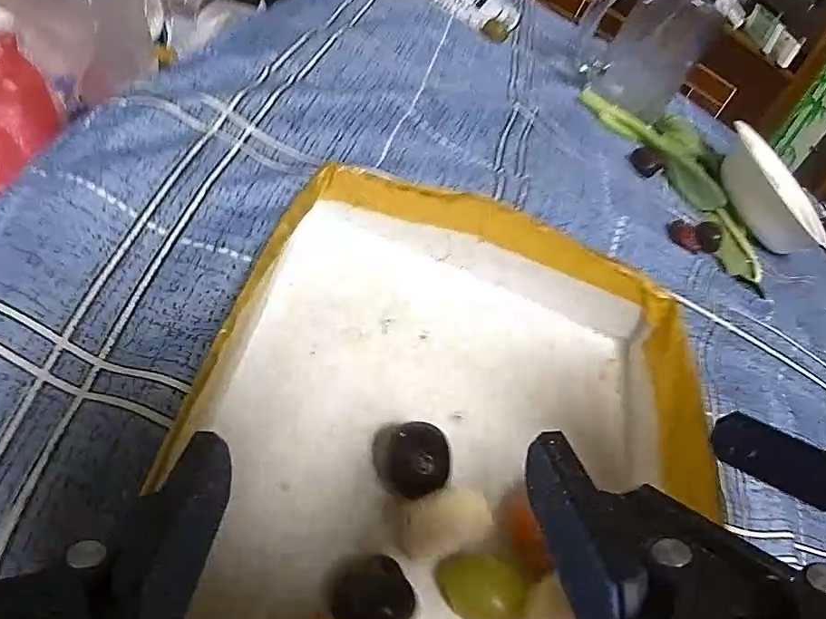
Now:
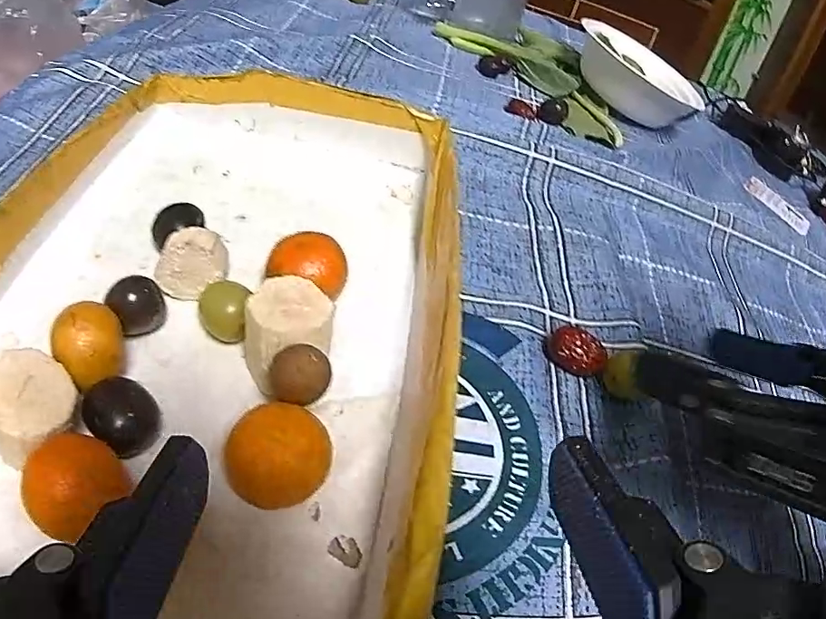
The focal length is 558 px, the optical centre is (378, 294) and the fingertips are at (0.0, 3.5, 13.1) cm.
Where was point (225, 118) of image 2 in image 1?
[412, 238]
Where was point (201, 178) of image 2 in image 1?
[395, 341]
